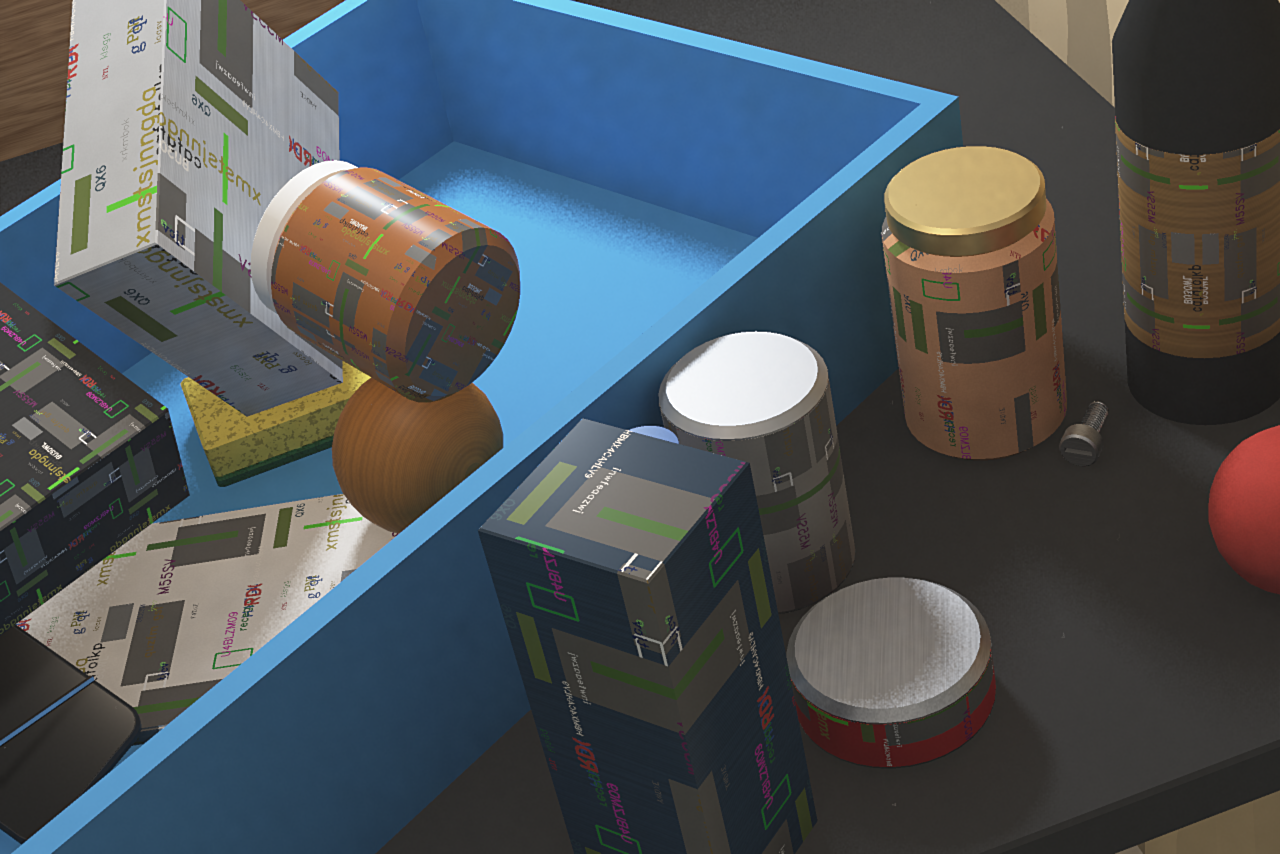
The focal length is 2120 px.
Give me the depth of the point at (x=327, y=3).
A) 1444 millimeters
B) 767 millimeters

A) 1444 millimeters

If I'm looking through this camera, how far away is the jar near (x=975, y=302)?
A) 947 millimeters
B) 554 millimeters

A) 947 millimeters

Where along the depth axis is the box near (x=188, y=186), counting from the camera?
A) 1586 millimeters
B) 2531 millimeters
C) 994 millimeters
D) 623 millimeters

C) 994 millimeters

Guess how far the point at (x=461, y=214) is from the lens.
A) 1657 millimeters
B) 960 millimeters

B) 960 millimeters

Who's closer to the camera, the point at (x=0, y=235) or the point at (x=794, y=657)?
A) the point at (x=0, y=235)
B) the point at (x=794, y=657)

B) the point at (x=794, y=657)

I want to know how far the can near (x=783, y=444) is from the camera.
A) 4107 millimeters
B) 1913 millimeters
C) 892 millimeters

C) 892 millimeters

